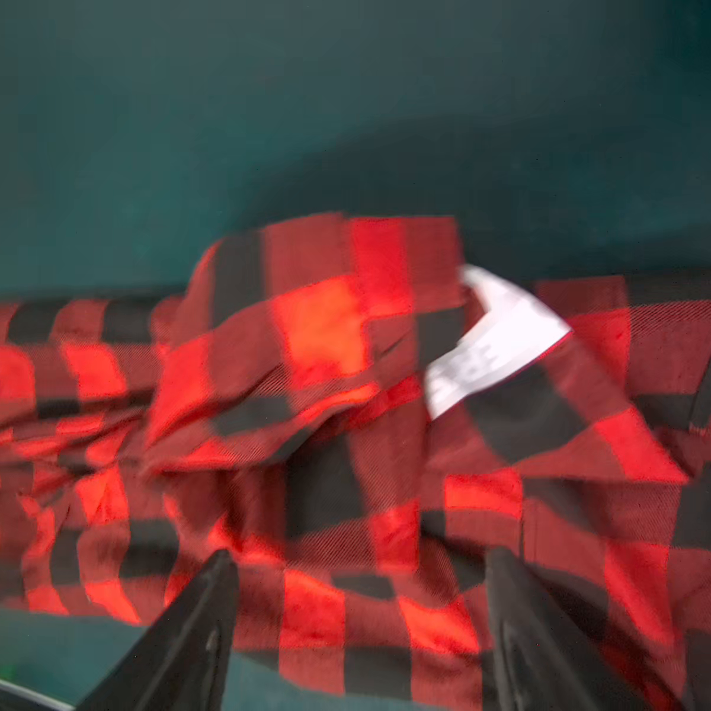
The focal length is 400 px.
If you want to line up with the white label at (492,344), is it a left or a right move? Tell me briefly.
Going by the photo, right.

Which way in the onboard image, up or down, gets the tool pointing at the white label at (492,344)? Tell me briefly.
Camera frame says up.

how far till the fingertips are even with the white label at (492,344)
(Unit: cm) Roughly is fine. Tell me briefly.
Approx. 8 cm.

